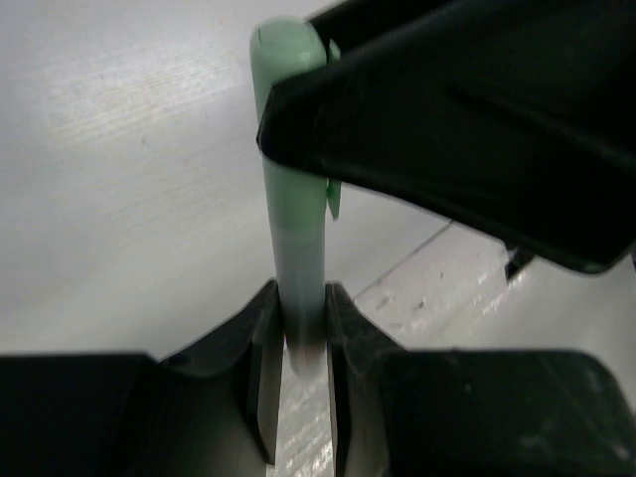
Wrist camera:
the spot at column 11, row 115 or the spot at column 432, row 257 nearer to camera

spot at column 11, row 115

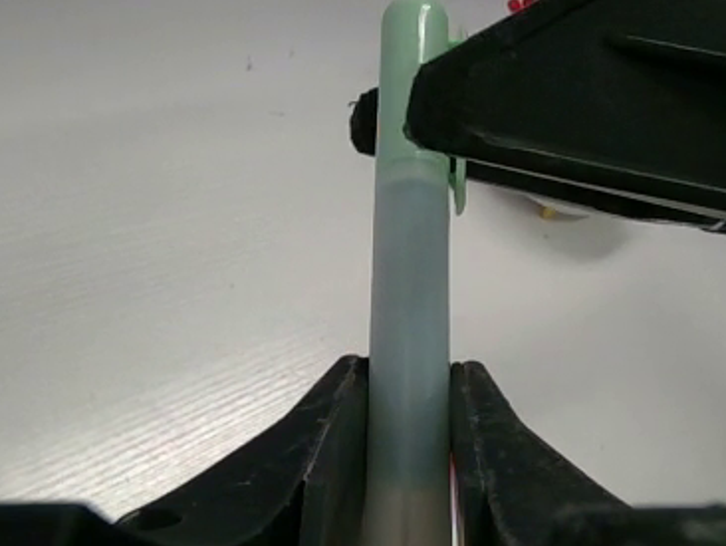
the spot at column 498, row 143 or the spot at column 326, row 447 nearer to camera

spot at column 326, row 447

